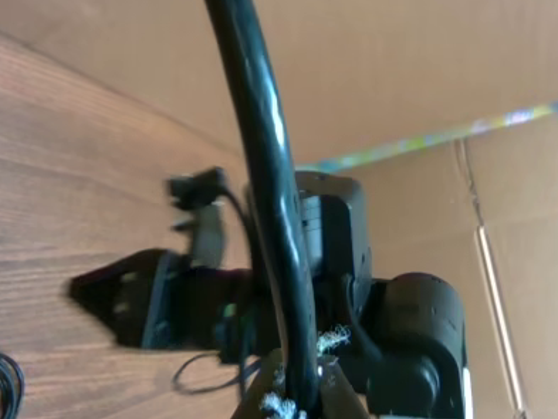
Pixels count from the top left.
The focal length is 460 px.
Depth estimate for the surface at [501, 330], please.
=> approx. 93.9 centimetres
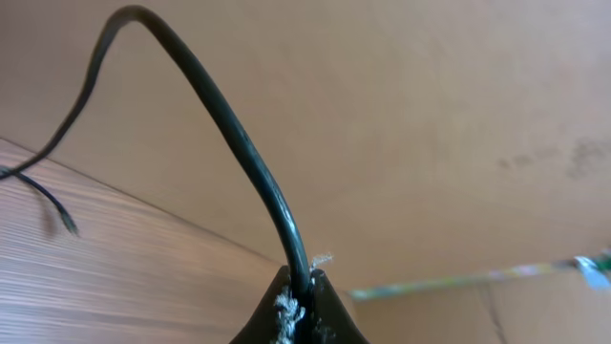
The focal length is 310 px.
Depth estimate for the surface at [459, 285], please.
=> approx. 102.3 centimetres
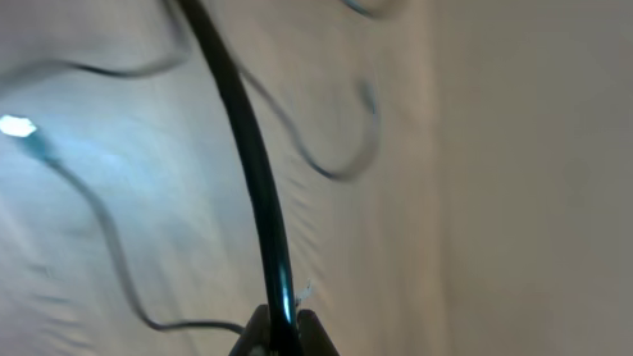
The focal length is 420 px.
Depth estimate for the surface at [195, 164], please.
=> approx. 42.5 centimetres
